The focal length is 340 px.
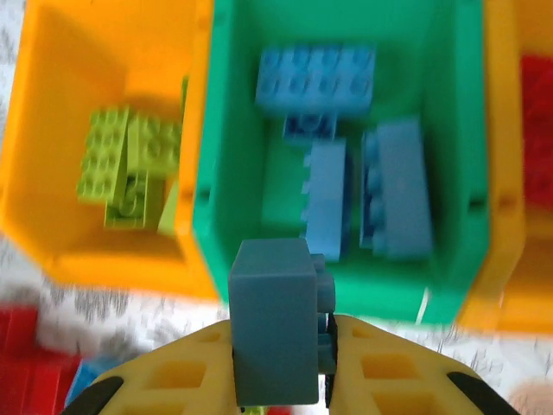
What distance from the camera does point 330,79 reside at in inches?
7.19

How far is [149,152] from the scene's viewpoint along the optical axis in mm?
206

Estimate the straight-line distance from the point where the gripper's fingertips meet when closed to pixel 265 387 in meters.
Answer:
0.018

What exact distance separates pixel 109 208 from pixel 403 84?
209 millimetres

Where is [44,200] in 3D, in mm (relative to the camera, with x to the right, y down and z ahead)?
(-142, -4, 203)

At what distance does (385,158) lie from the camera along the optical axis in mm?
158

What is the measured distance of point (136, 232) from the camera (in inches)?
9.44

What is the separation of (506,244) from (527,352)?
10.4 centimetres

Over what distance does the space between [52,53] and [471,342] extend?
30.2 centimetres

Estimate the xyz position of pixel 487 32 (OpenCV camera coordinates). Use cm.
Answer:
(8.4, -7.1, 13.5)

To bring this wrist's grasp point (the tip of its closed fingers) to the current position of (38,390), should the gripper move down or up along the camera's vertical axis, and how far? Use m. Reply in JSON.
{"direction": "down", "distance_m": 0.082}

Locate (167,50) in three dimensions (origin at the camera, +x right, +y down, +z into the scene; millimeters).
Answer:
(-79, -111, 237)

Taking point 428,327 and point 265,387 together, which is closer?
point 265,387

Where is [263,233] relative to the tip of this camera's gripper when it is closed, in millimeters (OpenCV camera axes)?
(-12, -18, 127)

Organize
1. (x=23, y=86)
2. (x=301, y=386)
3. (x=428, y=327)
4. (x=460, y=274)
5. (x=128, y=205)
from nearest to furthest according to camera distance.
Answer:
(x=301, y=386) → (x=460, y=274) → (x=428, y=327) → (x=23, y=86) → (x=128, y=205)

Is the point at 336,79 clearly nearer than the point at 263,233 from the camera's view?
Yes

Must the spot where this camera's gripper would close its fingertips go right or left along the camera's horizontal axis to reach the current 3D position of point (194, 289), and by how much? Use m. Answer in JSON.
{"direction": "left", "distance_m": 0.048}

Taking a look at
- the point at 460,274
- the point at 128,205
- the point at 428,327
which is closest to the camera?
the point at 460,274

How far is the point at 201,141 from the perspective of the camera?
0.514ft

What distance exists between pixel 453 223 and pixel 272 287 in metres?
0.096

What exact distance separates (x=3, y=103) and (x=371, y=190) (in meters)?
0.328

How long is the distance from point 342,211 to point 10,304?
0.273 metres

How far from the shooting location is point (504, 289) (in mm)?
138

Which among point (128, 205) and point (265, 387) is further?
point (128, 205)

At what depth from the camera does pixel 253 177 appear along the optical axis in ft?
0.667

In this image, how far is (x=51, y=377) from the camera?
8.37 inches

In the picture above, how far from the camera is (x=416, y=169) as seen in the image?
0.154 metres
